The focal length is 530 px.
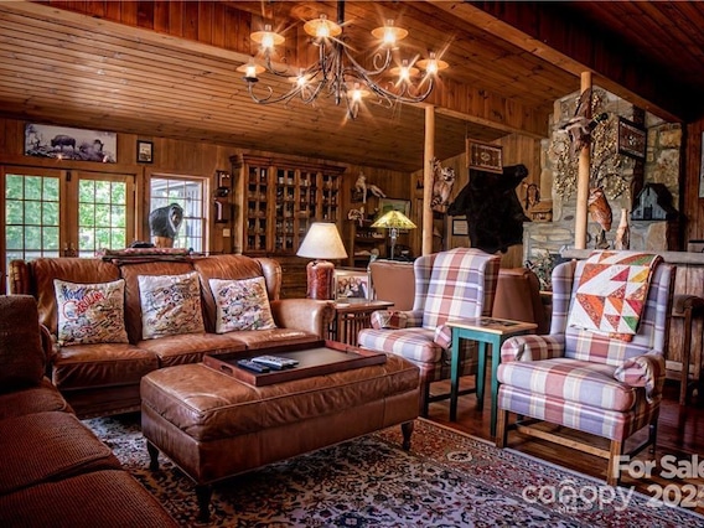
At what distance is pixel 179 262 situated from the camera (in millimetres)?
3795

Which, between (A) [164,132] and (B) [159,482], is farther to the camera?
(A) [164,132]

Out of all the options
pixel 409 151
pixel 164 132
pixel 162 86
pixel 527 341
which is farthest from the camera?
pixel 409 151

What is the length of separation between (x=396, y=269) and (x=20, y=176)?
3989mm

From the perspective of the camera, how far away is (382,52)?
17.5 feet

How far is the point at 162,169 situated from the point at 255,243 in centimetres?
150

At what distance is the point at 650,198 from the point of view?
6.47 metres

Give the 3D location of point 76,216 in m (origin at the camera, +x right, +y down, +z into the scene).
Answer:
(-3.04, -0.53, 5.81)

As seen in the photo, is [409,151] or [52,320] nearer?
[52,320]

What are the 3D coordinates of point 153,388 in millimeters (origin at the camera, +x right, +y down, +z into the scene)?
(-876, 548, 2328)

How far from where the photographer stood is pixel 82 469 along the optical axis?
4.71 ft

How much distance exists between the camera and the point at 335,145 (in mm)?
7568

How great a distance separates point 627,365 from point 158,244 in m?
3.21

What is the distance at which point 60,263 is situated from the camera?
332 centimetres

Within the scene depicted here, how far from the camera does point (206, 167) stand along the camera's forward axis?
267 inches

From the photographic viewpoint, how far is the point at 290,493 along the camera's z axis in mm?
2286

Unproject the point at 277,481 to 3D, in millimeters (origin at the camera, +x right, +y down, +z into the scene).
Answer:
(-340, 985, 2402)

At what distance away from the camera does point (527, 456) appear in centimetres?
276

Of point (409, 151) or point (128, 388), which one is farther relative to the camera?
point (409, 151)

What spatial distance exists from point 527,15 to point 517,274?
6.14 feet

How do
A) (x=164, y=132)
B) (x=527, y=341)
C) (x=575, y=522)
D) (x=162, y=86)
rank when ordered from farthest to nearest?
1. (x=164, y=132)
2. (x=162, y=86)
3. (x=527, y=341)
4. (x=575, y=522)

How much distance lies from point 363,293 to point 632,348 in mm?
3256

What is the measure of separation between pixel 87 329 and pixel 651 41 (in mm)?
4999
